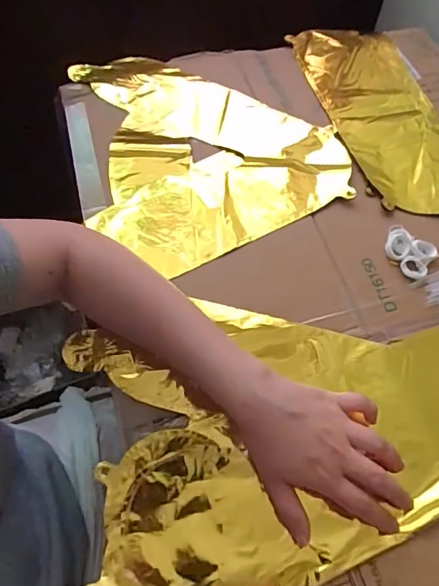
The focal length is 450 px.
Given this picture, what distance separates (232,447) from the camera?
39.8cm

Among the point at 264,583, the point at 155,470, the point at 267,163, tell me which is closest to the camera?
the point at 264,583

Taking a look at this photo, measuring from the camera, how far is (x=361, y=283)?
474 millimetres

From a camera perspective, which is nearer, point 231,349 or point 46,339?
point 231,349

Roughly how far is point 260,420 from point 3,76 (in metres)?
0.57

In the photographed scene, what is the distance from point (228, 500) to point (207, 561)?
0.04 metres

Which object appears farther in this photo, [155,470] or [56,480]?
[56,480]

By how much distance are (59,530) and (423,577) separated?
0.34 metres

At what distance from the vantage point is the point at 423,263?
47.2 cm

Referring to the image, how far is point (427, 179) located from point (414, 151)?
0.145 feet

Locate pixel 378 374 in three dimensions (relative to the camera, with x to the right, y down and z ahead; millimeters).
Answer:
(148, 75, 422)

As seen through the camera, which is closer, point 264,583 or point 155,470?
point 264,583

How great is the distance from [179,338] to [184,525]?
0.15 metres

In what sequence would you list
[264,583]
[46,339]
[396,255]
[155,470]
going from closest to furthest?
[264,583]
[155,470]
[396,255]
[46,339]

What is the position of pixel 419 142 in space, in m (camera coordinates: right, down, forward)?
(0.260, -0.196, 0.569)

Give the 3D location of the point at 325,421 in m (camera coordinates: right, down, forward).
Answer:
(0.084, 0.101, 0.362)

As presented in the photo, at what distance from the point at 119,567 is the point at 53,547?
0.467 ft

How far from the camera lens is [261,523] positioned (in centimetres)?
37.1

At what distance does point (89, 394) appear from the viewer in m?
0.71

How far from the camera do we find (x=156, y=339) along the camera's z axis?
1.244 ft

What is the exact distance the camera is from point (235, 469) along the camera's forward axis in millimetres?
391

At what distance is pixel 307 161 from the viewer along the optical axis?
0.54 m

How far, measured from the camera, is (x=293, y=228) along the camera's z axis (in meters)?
0.50
